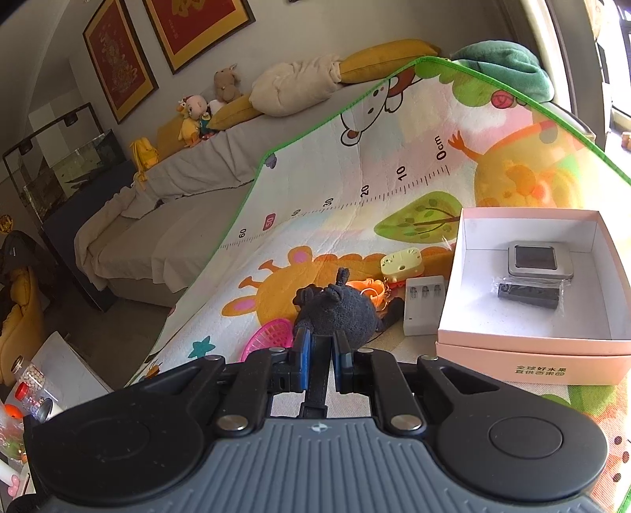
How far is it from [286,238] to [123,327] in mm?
1664

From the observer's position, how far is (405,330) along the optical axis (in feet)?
0.994

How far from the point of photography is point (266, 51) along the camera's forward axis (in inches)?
46.32

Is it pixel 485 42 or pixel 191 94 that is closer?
pixel 485 42

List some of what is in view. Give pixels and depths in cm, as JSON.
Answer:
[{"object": "pink box", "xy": [532, 347], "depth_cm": 18.0}, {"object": "yellow toy", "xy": [402, 262], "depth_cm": 36.8}, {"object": "strap", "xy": [317, 379], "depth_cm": 11.4}, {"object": "black packet", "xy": [528, 296], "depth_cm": 26.0}, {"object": "metal tin", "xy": [536, 258], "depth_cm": 29.0}]

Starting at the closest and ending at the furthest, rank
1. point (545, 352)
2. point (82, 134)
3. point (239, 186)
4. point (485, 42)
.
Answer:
point (545, 352) < point (485, 42) < point (239, 186) < point (82, 134)

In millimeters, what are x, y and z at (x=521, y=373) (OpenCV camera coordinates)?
(177, 94, 201)

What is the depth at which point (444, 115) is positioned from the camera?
456 mm

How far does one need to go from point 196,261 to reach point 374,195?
67.4 cm

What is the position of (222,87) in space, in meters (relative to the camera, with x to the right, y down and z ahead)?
(-0.521, -0.959, 1.309)

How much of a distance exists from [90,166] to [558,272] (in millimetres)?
2980

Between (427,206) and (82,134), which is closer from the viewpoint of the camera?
(427,206)

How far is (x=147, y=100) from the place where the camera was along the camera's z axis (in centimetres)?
161.2

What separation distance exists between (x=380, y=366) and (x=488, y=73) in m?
0.612

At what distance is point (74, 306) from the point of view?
2.227 m

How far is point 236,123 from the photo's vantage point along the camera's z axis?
4.283 ft

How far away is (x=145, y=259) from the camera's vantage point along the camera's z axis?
1184mm

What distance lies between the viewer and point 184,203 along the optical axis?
1.498 meters
